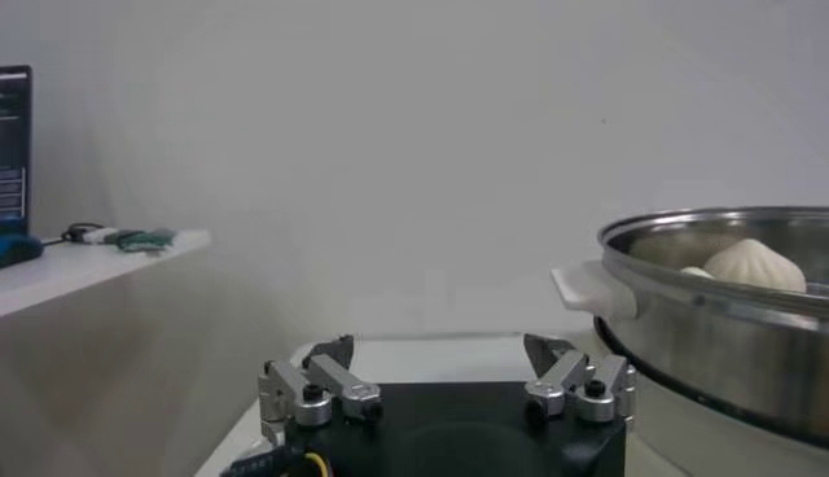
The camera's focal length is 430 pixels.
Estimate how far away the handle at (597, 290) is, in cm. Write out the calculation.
Actual span ≈ 4.7 cm
Edge pixels: (558, 290), (631, 290)
Span in pixels = 631 - 558 = 73 px
Depth = focal length · actual span / span in pixels = 430 · 4.7 / 73 = 27.7 cm
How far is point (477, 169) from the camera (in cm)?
63.9
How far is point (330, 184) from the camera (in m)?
0.666
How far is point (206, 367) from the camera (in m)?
0.756
